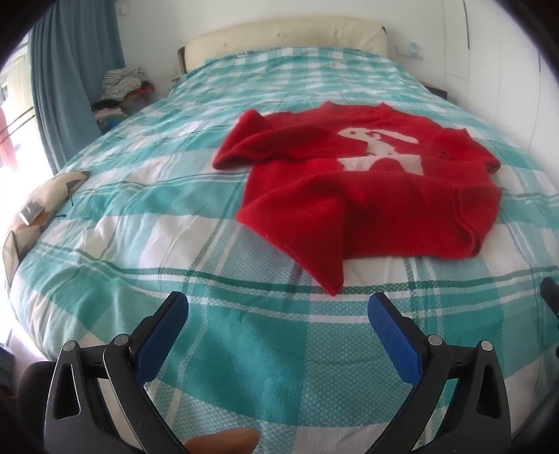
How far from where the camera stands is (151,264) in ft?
0.59

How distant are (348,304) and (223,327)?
3.35 inches

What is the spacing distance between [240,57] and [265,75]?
0.38m

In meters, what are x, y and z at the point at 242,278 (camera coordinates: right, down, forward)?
(-0.025, 0.036, 0.160)

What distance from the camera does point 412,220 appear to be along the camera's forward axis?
0.514 ft

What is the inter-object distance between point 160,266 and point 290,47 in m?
1.55

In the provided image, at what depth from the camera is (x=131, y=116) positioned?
89.8 cm

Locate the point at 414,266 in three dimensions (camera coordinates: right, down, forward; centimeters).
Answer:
(10.7, 2.7, 14.1)

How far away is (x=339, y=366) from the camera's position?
0.10 metres

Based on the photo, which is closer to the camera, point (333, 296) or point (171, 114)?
point (333, 296)

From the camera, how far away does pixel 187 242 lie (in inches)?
7.63

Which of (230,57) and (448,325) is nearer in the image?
(448,325)

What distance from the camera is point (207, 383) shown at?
0.330ft

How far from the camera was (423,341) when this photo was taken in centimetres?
6.1

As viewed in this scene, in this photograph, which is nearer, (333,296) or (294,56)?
(333,296)

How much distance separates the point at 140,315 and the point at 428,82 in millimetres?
2222

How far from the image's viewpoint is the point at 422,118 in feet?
1.08

